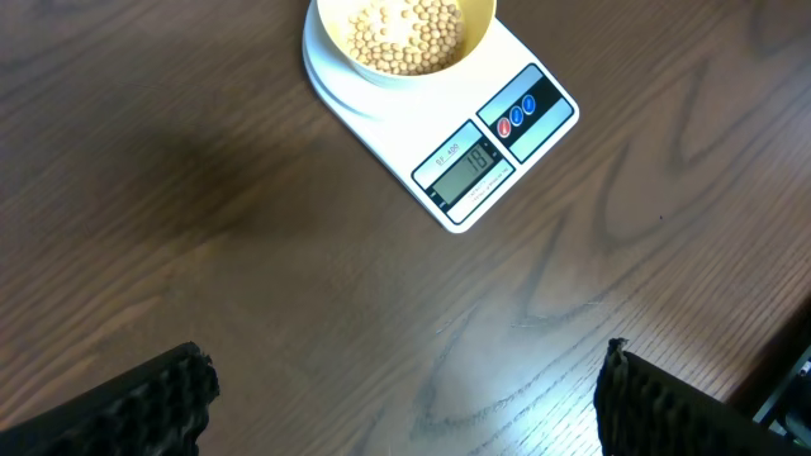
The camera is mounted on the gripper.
**What's the approach-axis offset to the blue button at <518, 119> from the fingertips (centimeters)?**
26.9 cm.

**Is the blue button at <518, 119> positioned to the left or right of the gripper in this frame?**
Right.

